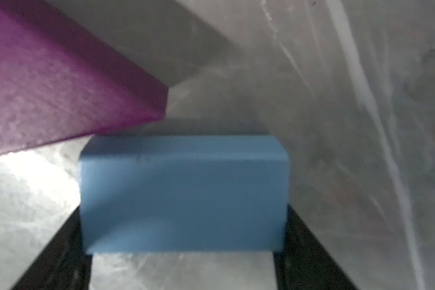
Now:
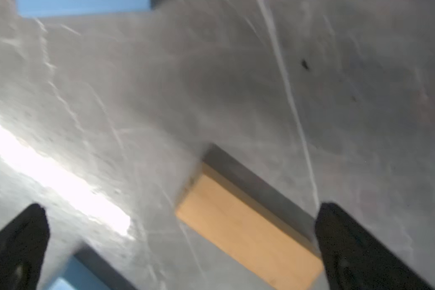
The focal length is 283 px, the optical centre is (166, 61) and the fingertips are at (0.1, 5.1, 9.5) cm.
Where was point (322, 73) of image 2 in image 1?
out of view
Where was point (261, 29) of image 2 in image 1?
[391, 213]
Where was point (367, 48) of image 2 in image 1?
out of view
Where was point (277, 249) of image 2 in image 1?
out of view
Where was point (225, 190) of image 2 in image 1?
out of view
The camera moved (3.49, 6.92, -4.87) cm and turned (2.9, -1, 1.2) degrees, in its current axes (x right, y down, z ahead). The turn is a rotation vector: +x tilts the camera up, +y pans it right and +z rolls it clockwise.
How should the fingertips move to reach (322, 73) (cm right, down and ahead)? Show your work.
In image 1: out of view, so can't triangulate
Depth ≈ 14.7 cm
Right of the camera = (x - centre x) × depth / focal length = (322 - 166) × 14.7 / 283 = 8.1 cm
Down from the camera = (y - centre y) × depth / focal length = (73 - 61) × 14.7 / 283 = 0.6 cm
Offset = (right, down, depth) - fingertips = (8.1, 0.6, 14.7) - (0.1, 5.1, 9.5) = (8.0, -4.5, 5.2) cm
Would closing now pinch that exact spot? no
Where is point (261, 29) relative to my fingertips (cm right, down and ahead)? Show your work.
In image 1: (391, 213)
Lens distortion: small
Without the rotation = (391, 213) rotated by (-2.9, 1, -1.2) degrees = (409, 229)
Shift in y = 229 - 29 = 200 px
Pixels from centre = 229 - 61 = 168 px
Depth = (focal length × move down - pixels from centre × move ahead) / shift = (283 × 6.92 - 168 × (-4.87)) / 200 = (1958.36 - (-818.16)) / 200 = 2776.52 / 200 = 13.9 cm
Right of the camera = (x - centre x) × depth / focal length = (261 - 166) × 13.9 / 283 = 4.7 cm
Down from the camera = (y - centre y) × depth / focal length = (29 - 61) × 13.9 / 283 = -1.6 cm
Offset = (right, down, depth) - fingertips = (4.7, -1.6, 13.9) - (0.1, 5.1, 9.5) = (4.6, -6.7, 4.4) cm
Would closing now pinch that exact spot? no
